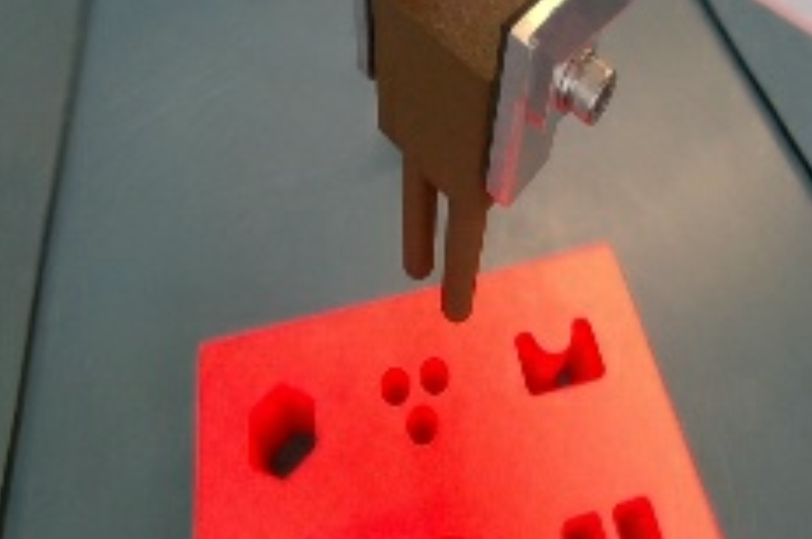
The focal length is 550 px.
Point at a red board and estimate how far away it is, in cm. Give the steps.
Location: (533, 446)
Edge pixels: (201, 453), (687, 453)
Span in the image = 687 − 201 = 486 px
Real span ≈ 23.1 cm
Distance from the camera = focal length × real span / span in the image = 550 × 23.1 / 486 = 26.1 cm
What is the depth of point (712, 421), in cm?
31.4
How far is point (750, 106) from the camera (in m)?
0.425
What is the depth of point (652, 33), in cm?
46.4
